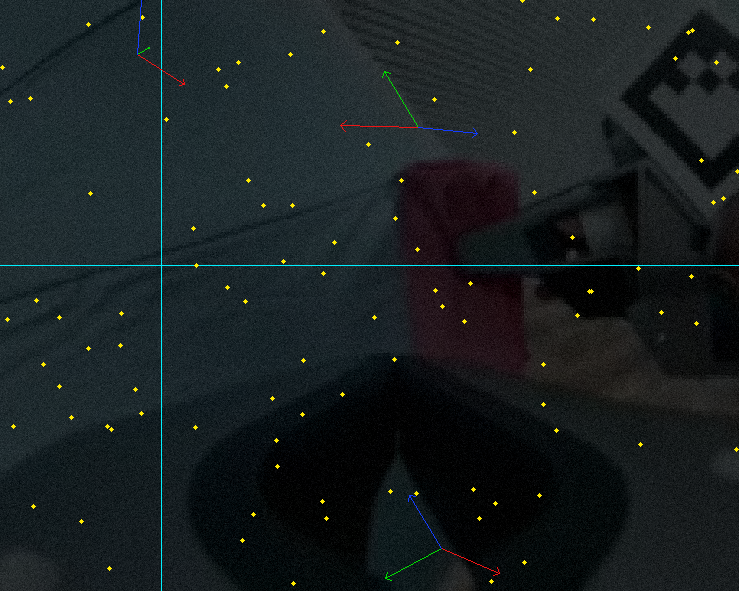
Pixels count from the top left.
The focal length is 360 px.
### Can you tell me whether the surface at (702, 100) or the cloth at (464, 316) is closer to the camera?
the surface at (702, 100)

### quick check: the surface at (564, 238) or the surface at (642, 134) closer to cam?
the surface at (642, 134)

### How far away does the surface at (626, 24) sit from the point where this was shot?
27.5 in

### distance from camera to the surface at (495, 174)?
7.5 in

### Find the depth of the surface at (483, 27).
23.8 in

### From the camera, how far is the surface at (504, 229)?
6.8 in

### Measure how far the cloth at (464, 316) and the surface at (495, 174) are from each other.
3.3 in

